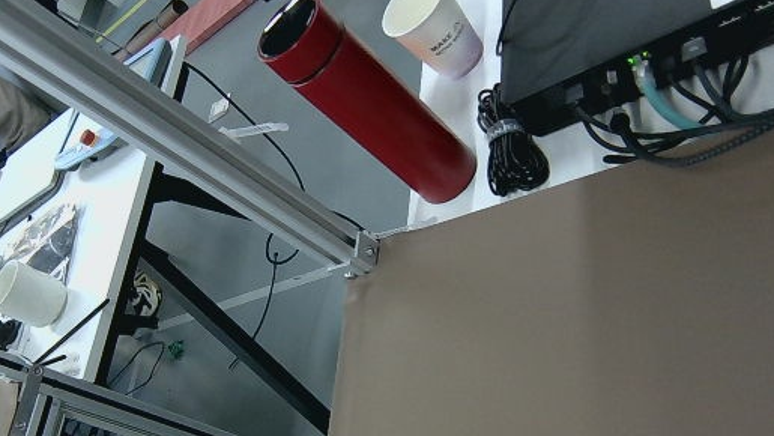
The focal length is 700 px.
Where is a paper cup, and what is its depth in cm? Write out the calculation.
Position in the image: (432, 26)
Edge pixels: (411, 53), (459, 6)
Size in pixels = sqrt((459 - 411)**2 + (53 - 6)**2) = 67 px
Actual size ~ 6.2 cm
Distance from the camera = focal length * actual size / size in pixels = 700 * 6.2 / 67 = 64.8 cm
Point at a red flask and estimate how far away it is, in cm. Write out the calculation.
Position in the image: (364, 95)
Edge pixels: (275, 14), (456, 196)
Size in pixels = sqrt((456 - 275)**2 + (196 - 14)**2) = 257 px
Actual size ~ 22.9 cm
Distance from the camera = focal length * actual size / size in pixels = 700 * 22.9 / 257 = 62.4 cm
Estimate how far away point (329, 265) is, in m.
0.59
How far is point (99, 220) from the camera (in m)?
1.19
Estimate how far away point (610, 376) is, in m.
0.41
